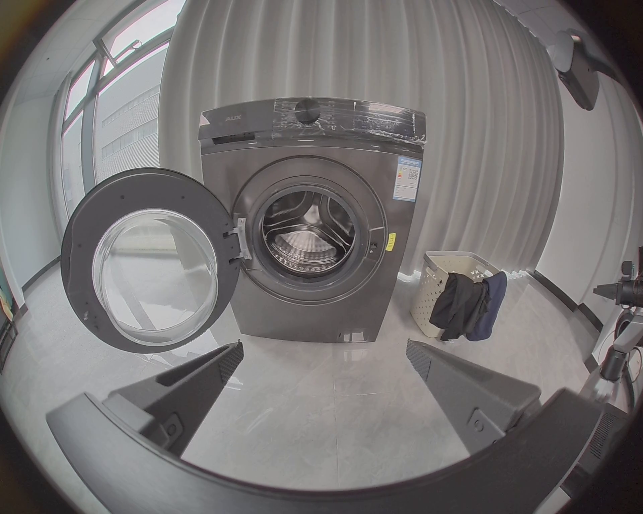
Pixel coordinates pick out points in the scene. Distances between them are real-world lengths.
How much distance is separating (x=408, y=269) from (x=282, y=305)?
0.956 meters

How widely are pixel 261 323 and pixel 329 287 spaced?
0.324 metres

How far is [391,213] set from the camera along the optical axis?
44.0 centimetres

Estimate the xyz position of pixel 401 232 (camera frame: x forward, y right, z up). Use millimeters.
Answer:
(463, 227, 67)

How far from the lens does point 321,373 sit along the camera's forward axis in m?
0.581

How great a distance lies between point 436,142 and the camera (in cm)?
76.4

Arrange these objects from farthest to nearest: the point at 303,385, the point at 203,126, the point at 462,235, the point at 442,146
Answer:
the point at 462,235
the point at 442,146
the point at 303,385
the point at 203,126

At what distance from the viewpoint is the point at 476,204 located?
3.041 feet

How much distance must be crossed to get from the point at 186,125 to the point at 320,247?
105.5 centimetres

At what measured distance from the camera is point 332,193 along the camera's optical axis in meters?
0.423

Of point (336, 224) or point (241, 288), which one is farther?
point (336, 224)

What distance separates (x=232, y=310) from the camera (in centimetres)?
62.2

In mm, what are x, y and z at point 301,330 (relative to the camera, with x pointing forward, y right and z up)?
(653, -76, -291)

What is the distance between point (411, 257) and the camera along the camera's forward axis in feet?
3.673

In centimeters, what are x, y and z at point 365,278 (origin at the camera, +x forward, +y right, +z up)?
(53.9, 14.0, -6.9)

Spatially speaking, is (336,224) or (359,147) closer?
(359,147)

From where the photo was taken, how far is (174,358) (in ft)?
1.765

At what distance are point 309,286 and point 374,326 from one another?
1.026 feet

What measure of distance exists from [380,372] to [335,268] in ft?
1.472

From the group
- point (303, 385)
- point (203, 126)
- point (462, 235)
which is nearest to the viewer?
point (203, 126)

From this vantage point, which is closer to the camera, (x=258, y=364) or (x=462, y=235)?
(x=258, y=364)

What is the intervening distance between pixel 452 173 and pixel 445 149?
15.7 centimetres

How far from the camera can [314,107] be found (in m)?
0.315
